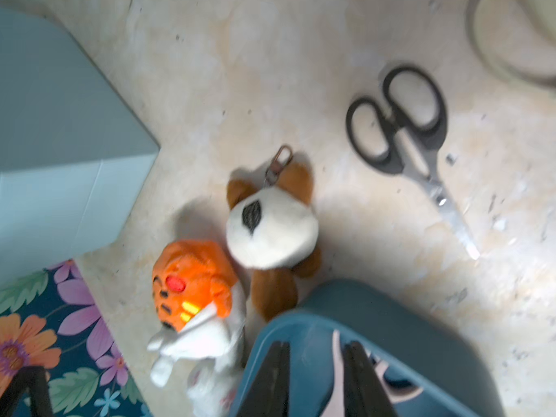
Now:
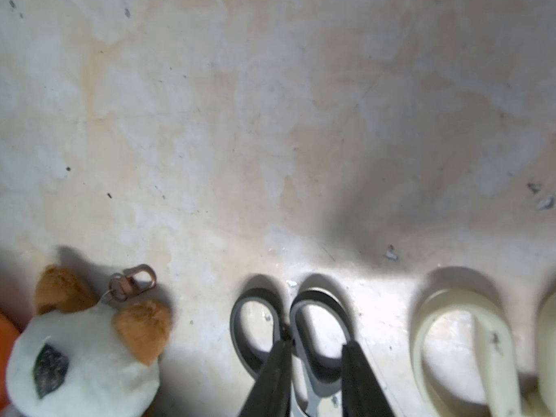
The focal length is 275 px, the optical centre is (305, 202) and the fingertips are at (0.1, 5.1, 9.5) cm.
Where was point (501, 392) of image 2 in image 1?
out of view
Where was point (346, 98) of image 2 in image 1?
out of view
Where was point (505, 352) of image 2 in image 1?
out of view
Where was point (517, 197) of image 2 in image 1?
out of view
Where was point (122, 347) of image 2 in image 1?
[286, 193]
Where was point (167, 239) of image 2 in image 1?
[290, 115]
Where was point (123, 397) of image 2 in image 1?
[299, 220]
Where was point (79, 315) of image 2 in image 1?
[255, 194]
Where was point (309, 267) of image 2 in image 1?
[383, 62]
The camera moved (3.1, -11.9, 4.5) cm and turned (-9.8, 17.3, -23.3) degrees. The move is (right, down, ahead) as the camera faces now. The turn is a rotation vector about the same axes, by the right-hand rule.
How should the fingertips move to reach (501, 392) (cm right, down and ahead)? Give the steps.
Same point in image 1: out of view, so can't triangulate
Depth by eye: about 10.6 cm
Right of the camera: about 7.5 cm
Down from the camera: about 6.8 cm
Offset = (right, down, depth) - fingertips = (7.5, 6.8, 10.6) - (0.1, 5.1, 9.5) = (7.4, 1.7, 1.1) cm
Between the fingers? no
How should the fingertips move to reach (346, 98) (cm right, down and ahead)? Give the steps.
Same point in image 1: out of view, so can't triangulate
Depth by eye: about 10.1 cm
Right of the camera: about 1.5 cm
Down from the camera: about -3.6 cm
Offset = (right, down, depth) - fingertips = (1.5, -3.6, 10.1) - (0.1, 5.1, 9.5) = (1.4, -8.7, 0.6) cm
Between the fingers? no
